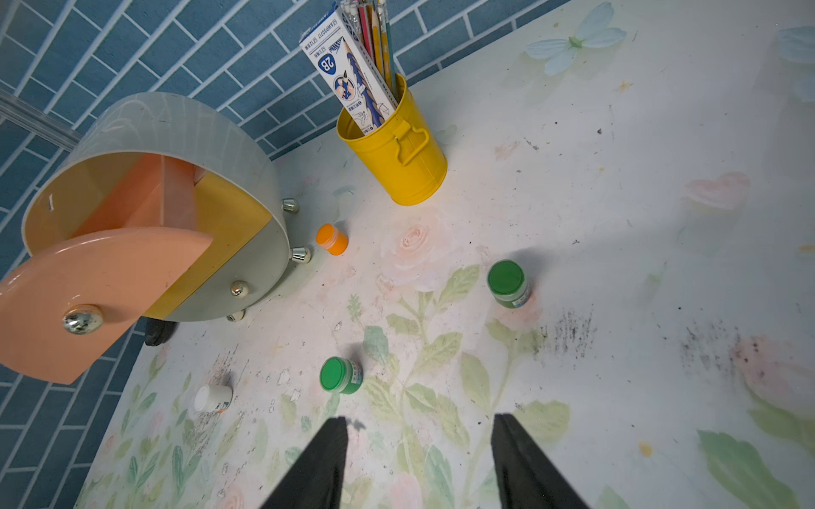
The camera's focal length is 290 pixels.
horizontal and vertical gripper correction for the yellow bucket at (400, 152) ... 0.015 m left, 0.048 m up.
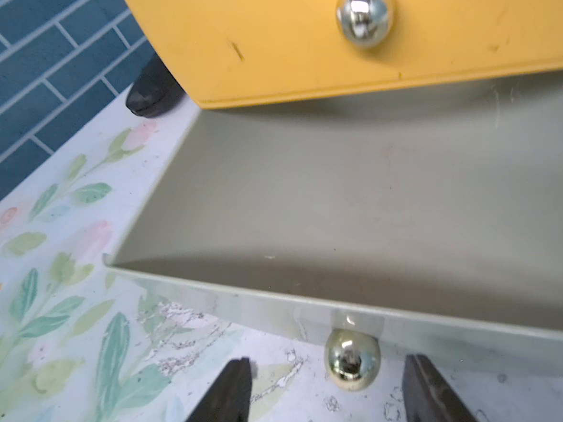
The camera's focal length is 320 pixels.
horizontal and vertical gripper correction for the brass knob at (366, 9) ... 0.017 m right, 0.089 m up.
